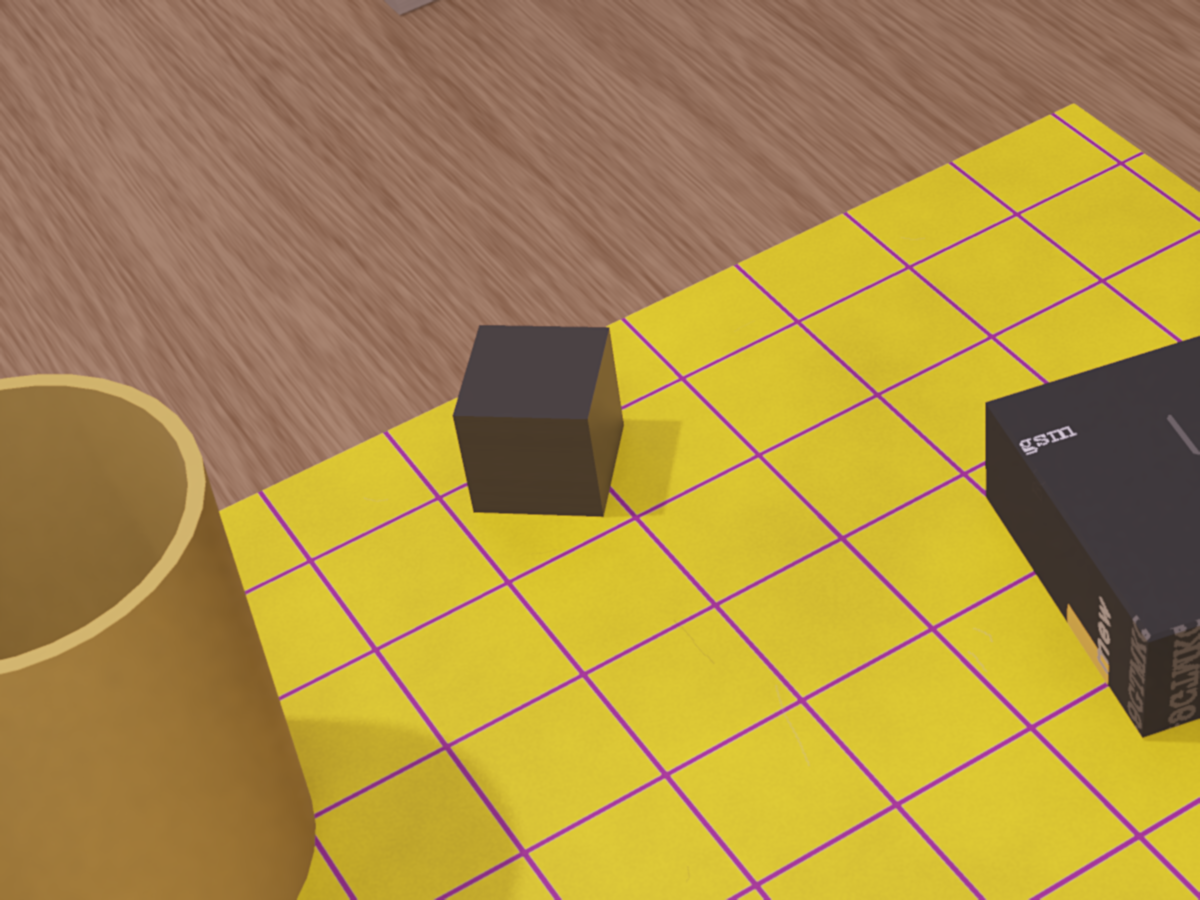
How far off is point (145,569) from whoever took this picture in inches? 18.3 inches
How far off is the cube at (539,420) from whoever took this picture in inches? 20.1 inches
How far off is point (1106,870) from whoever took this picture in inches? 17.5 inches
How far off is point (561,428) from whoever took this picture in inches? 20.1 inches
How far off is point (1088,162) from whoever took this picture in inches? 23.6 inches
